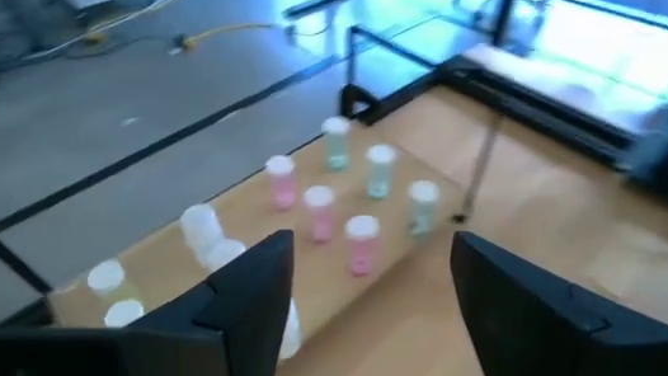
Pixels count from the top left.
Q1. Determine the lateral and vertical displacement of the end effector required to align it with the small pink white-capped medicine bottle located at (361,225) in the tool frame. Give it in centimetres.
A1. right: 1.2, then down: 10.2

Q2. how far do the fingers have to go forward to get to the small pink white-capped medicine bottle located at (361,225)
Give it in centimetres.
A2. 23.2

